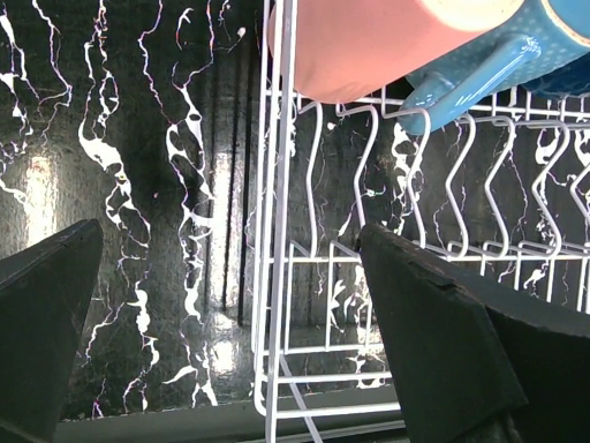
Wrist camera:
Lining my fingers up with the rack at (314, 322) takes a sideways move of 57mm to the right.
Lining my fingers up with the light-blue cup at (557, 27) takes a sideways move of 150mm to the right.
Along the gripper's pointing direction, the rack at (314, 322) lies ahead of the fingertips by 45mm.
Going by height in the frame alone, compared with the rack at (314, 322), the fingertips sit higher.
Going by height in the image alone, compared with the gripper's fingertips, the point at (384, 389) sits lower.
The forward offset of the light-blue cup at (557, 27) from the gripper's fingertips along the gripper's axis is 104mm.
